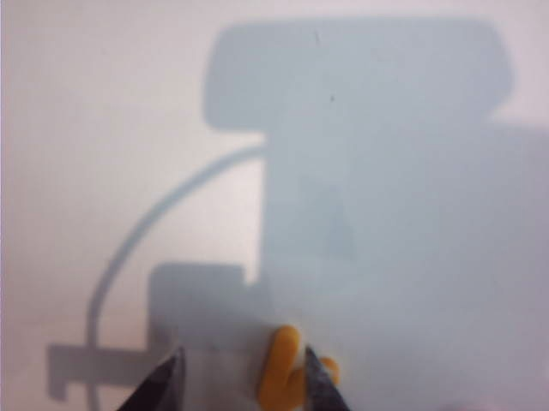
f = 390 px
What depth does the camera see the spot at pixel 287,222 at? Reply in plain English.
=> About 112 millimetres.
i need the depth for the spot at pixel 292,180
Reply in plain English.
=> The depth is 110 millimetres.
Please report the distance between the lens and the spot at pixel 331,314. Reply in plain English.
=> Around 114 millimetres.
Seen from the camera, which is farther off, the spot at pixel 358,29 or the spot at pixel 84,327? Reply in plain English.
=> The spot at pixel 84,327 is the more distant one.
